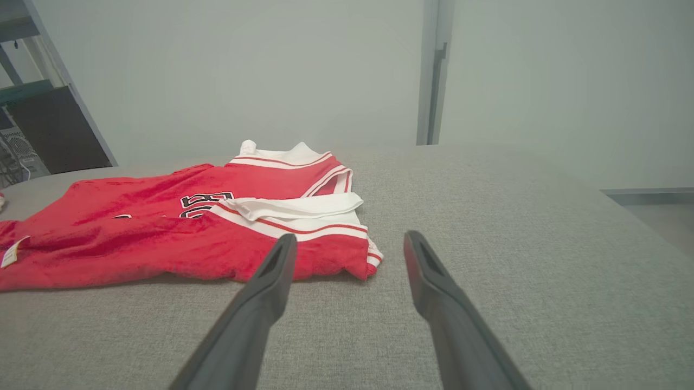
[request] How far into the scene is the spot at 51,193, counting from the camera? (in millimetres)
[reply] About 407 millimetres.
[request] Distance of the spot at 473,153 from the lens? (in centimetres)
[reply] About 43.3 centimetres.
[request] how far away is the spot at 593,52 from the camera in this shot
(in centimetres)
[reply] About 62.8 centimetres.
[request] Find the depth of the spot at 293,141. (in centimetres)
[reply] About 79.0 centimetres.
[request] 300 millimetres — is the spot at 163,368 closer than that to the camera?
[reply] Yes.
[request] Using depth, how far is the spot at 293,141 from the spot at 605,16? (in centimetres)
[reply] About 83.3 centimetres.
